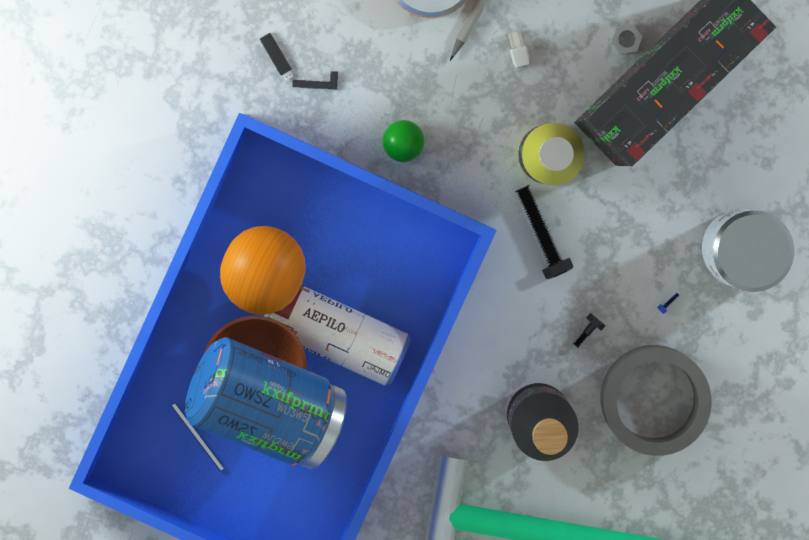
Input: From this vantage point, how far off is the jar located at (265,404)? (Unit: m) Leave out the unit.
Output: 2.68
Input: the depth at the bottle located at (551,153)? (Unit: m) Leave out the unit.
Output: 2.65
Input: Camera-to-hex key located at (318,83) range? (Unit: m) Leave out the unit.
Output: 2.81
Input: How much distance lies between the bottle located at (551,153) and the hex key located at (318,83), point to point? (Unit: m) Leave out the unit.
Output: 0.28
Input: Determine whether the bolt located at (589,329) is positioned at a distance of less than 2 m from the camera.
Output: No
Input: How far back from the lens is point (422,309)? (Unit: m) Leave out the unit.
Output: 2.82
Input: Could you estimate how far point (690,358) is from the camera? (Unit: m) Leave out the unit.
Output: 2.82
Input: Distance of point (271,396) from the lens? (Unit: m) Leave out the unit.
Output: 2.68
